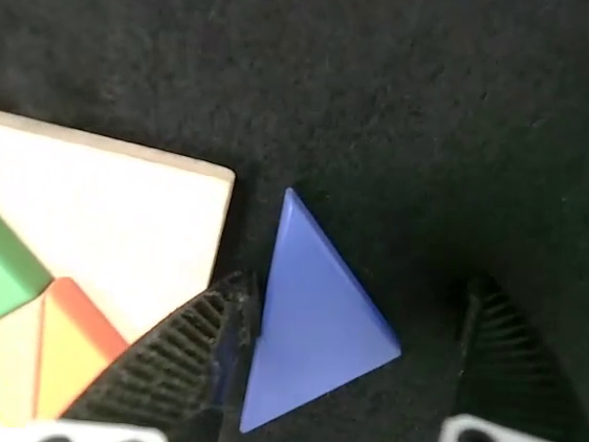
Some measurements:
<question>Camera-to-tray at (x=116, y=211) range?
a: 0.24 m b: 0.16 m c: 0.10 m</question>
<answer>c</answer>
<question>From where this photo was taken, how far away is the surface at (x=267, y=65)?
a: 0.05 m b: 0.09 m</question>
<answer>b</answer>
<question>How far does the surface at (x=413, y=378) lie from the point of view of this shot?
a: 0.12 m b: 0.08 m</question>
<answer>a</answer>
